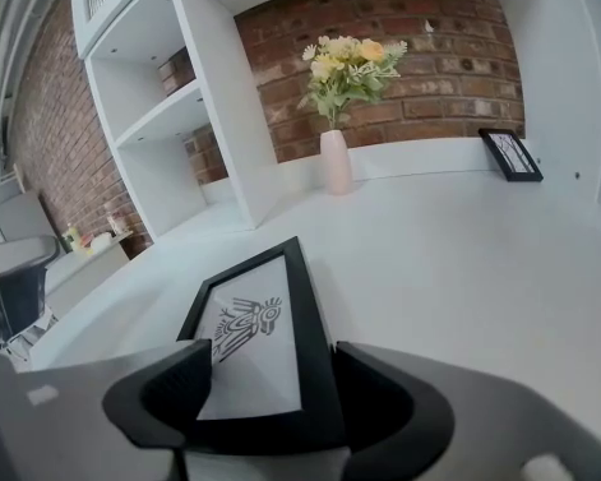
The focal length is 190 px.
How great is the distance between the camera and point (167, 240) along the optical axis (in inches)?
14.30

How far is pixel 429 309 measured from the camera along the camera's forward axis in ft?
0.443

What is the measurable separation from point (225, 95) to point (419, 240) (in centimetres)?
34.5

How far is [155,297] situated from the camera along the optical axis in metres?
0.201

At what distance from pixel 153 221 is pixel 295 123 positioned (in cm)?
45.1

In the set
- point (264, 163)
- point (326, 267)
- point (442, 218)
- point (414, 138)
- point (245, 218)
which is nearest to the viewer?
point (326, 267)

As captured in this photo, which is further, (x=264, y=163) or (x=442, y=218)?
(x=264, y=163)

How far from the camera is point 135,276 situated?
0.258 meters

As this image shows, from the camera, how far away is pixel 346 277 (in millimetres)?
184

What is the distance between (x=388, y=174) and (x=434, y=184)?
115mm

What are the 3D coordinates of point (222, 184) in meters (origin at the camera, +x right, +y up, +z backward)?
(-0.228, 0.170, -0.528)

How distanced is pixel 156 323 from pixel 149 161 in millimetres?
403

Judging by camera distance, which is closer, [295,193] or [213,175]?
[295,193]

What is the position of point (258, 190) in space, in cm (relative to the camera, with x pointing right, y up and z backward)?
(-7.6, 9.3, -34.2)

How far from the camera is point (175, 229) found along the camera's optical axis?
0.408 meters

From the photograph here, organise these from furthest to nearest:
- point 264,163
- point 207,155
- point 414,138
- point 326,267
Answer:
point 207,155 → point 414,138 → point 264,163 → point 326,267

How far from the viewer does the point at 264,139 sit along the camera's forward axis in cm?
39.5

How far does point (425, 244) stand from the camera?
20.3 centimetres

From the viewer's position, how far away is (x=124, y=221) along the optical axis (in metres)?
0.740

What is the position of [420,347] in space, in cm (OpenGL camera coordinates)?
(8.3, -7.0, -11.2)

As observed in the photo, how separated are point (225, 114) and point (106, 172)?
37.20 inches

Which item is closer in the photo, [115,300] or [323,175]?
[115,300]

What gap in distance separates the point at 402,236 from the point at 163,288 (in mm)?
314
